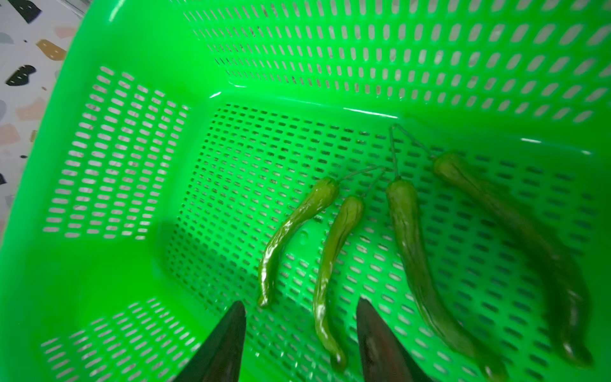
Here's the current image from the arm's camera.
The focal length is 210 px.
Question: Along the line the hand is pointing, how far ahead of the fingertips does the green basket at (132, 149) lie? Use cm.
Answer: 12.3 cm.

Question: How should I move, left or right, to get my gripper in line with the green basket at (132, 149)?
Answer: Left.

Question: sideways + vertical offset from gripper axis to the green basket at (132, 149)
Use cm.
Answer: Left 15.2 cm / up 3.3 cm.

